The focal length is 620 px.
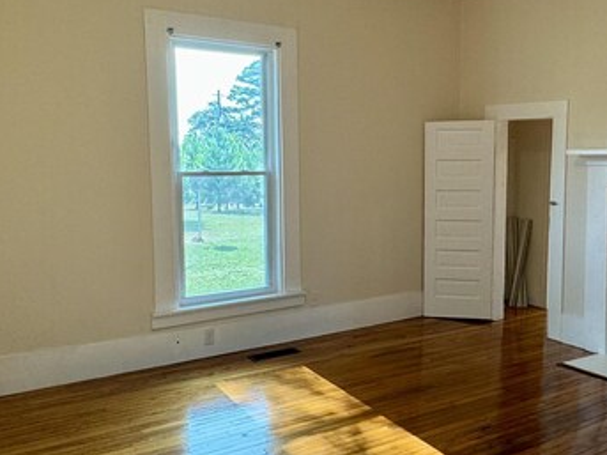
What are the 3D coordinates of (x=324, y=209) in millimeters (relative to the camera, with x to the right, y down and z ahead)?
(184, -142, 5052)

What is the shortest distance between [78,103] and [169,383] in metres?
1.86

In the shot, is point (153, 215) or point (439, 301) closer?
point (153, 215)

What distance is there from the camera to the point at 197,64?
454cm

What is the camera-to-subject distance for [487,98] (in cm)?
538

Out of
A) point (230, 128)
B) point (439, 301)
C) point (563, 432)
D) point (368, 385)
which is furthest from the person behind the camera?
point (439, 301)

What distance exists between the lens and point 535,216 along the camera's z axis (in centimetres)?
591

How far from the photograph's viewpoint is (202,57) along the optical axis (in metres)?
4.57

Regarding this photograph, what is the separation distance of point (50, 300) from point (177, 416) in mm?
1188

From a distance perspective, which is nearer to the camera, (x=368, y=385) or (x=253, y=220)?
(x=368, y=385)

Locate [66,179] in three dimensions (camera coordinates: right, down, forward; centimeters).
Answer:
(-146, -30, 411)

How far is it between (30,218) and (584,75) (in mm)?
3942

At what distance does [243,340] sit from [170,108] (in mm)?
1763

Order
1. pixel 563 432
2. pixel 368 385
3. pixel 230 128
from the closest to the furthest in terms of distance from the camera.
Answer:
1. pixel 563 432
2. pixel 368 385
3. pixel 230 128

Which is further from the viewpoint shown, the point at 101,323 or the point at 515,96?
the point at 515,96

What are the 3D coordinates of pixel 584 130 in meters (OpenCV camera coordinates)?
(2.13, -0.74, 4.50)

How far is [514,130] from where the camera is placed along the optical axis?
6.10 m

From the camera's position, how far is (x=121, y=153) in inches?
167

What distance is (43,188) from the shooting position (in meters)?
4.05

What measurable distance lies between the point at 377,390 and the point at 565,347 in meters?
1.70

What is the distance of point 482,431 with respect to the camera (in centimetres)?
318

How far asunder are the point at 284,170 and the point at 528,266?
9.19 feet

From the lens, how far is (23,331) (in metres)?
4.05
